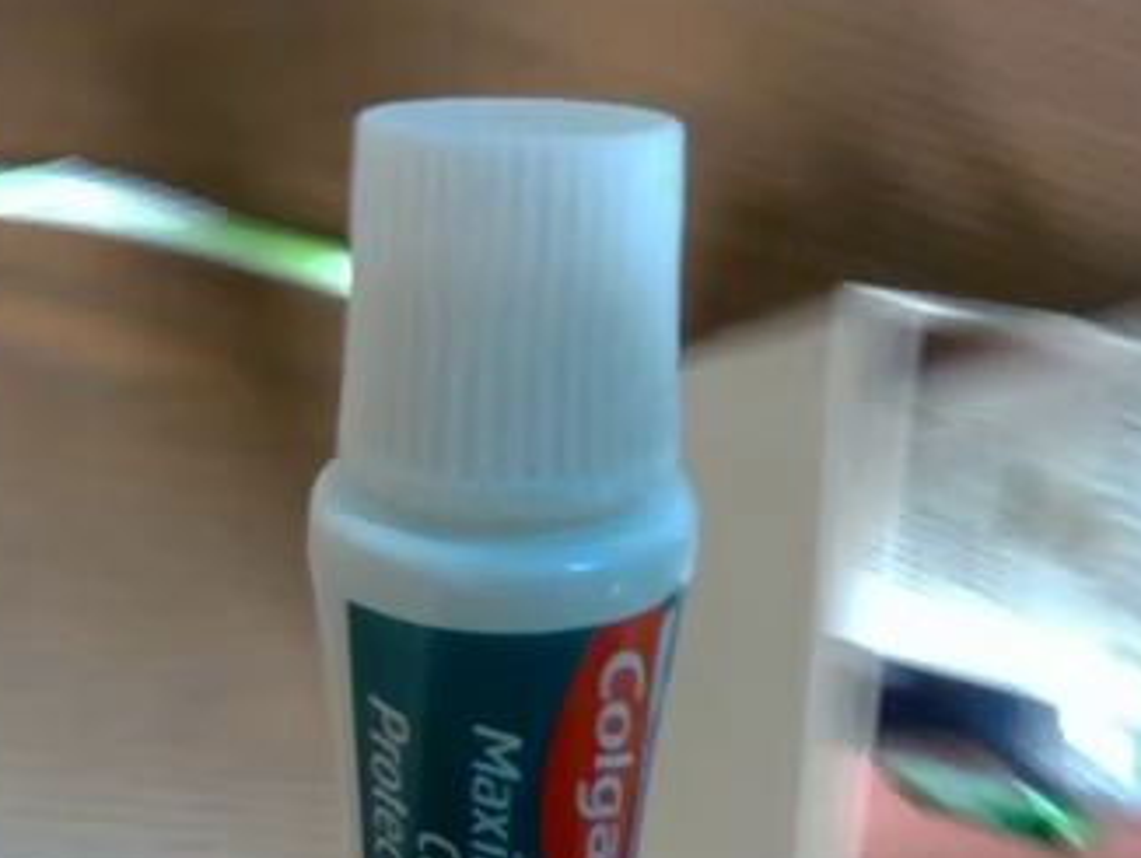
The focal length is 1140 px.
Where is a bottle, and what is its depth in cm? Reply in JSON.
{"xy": [502, 499], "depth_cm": 5.9}
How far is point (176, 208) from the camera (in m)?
0.260
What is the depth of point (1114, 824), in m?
0.341
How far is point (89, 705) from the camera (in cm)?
25.6
